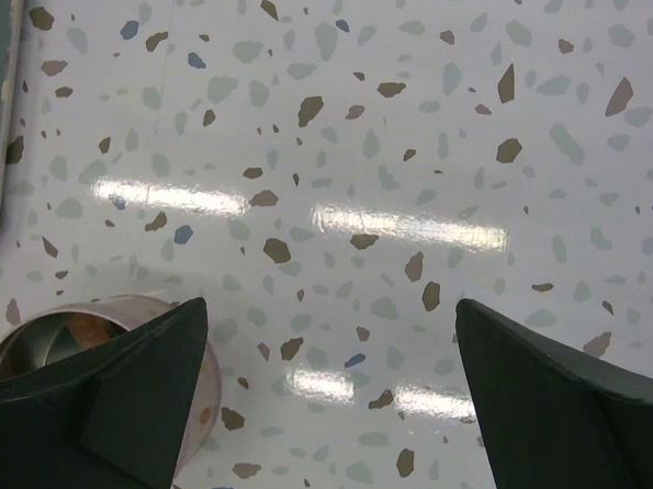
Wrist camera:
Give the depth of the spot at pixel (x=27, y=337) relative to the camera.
27.7 centimetres

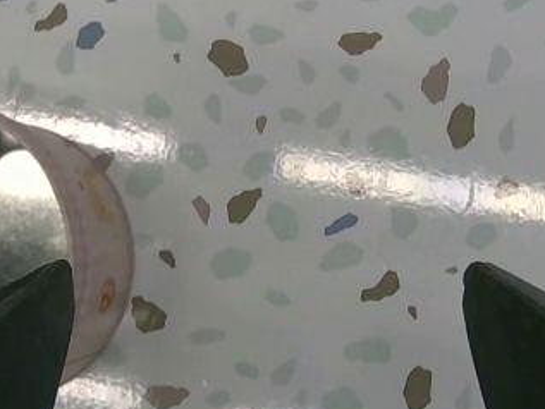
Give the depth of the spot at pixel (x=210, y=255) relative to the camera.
31.6 centimetres

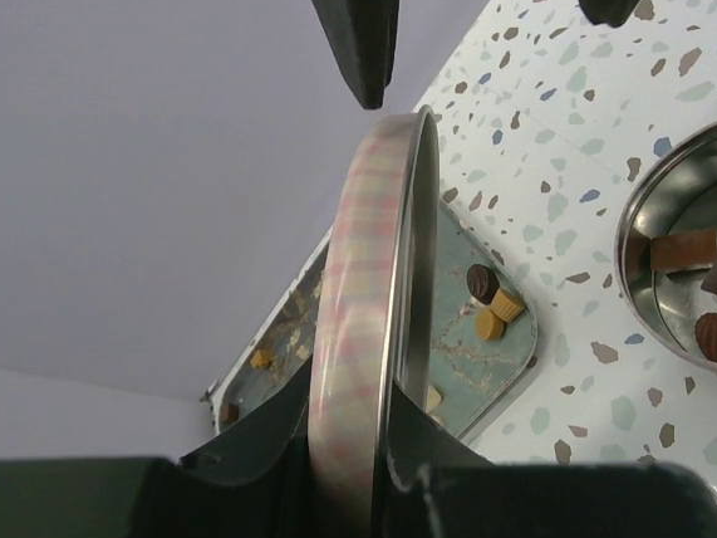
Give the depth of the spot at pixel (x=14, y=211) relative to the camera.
54.5 centimetres

